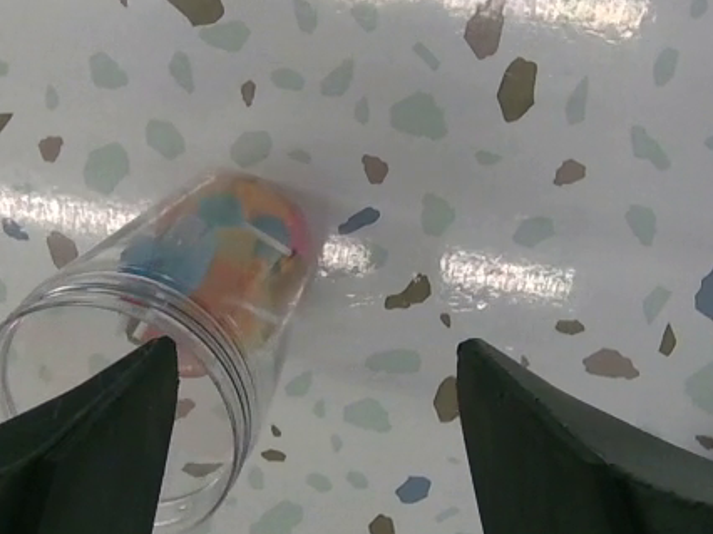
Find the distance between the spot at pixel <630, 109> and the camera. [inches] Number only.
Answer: 8.8
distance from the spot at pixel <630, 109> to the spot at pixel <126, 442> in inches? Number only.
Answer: 7.5
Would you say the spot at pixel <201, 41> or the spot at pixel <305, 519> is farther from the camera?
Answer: spot at pixel <305, 519>
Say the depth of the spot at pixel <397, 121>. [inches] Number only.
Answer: 9.0
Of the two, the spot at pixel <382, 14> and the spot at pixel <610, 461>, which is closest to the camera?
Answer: spot at pixel <610, 461>
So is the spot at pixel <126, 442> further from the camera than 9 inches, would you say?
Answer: no
